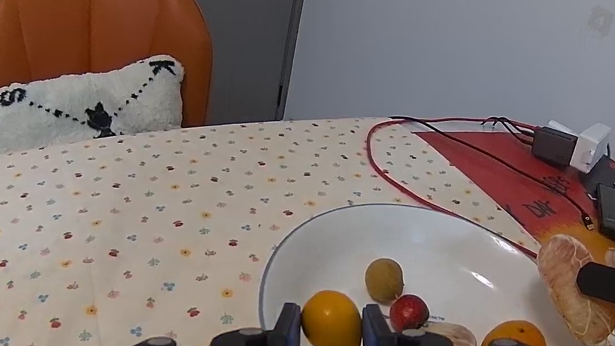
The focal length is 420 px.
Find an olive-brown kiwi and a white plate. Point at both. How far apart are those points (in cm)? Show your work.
Olive-brown kiwi: at (384, 279), depth ≈ 26.4 cm
White plate: at (458, 236), depth ≈ 30.8 cm
Difference across the image ≈ 6.7 cm
Depth difference = 30.8 − 26.4 = 4.4 cm
Straight-line distance = √(difference across the image² + depth difference²) = √(6.7² + 4.4²) = 8.0 cm
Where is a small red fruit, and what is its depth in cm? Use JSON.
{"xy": [409, 311], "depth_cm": 24.4}
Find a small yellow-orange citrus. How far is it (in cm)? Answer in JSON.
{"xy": [330, 325], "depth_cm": 14.7}
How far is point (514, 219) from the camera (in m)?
0.417
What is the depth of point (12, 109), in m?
0.507
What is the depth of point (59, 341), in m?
0.198
